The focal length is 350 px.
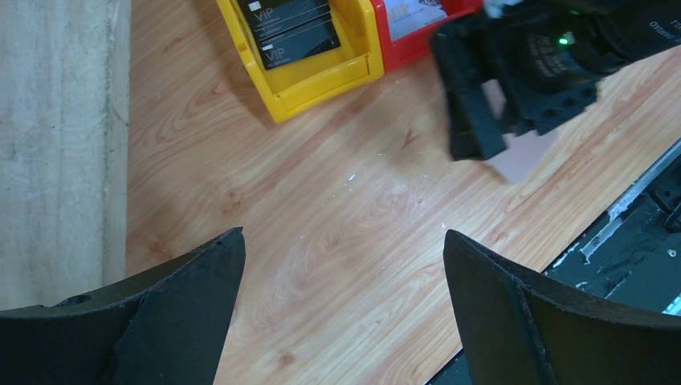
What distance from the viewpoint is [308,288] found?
356 millimetres

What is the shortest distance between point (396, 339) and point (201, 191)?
0.252 metres

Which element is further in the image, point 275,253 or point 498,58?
point 275,253

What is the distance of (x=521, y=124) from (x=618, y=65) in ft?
0.204

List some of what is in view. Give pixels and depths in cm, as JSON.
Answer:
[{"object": "yellow plastic bin", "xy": [322, 88], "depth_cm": 32.9}]

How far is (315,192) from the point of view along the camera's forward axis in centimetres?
36.2

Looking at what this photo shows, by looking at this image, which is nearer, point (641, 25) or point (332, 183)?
point (641, 25)

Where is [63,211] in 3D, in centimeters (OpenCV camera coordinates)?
(-11.8, 0.6, 14.3)

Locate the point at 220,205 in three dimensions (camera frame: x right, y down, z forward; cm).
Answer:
(-13.0, 1.0, 35.6)

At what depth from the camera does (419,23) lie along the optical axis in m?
0.375

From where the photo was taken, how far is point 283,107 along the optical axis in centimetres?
32.7

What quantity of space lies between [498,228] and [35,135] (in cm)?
37.6

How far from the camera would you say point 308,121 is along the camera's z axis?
36.7 cm

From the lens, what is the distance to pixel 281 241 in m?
0.357

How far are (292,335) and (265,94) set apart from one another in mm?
238

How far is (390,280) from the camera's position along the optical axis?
1.184 feet

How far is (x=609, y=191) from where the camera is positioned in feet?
1.250

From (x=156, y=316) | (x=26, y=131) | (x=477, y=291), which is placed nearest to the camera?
(x=156, y=316)
